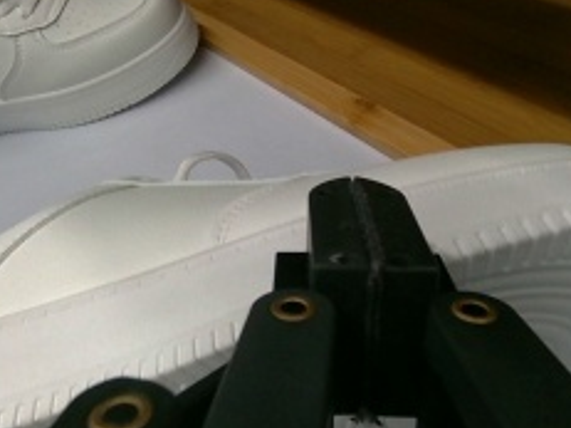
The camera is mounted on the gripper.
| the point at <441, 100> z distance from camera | 29.5 centimetres |
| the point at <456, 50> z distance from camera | 31.9 centimetres |
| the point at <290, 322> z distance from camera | 6.9 centimetres |
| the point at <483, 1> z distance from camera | 34.7 centimetres |
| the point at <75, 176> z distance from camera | 33.0 centimetres |
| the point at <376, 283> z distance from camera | 7.6 centimetres |
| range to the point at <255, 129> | 32.1 centimetres |
